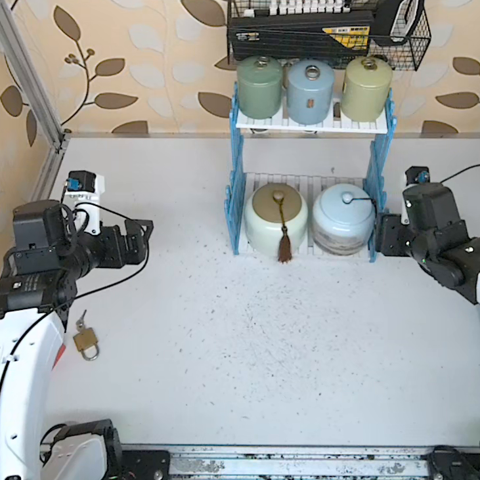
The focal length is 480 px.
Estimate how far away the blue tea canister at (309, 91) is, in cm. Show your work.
Real span ≈ 8.1 cm
Edge pixels: (285, 91), (333, 91)
Span in pixels = 333 - 285 = 48 px
Distance = focal length * real span / span in pixels = 480 * 8.1 / 48 = 81.0 cm
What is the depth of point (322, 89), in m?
0.815
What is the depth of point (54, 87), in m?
1.162
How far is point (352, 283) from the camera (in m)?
0.973
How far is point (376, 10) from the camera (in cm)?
86.7
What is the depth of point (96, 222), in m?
0.693
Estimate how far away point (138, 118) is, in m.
1.230
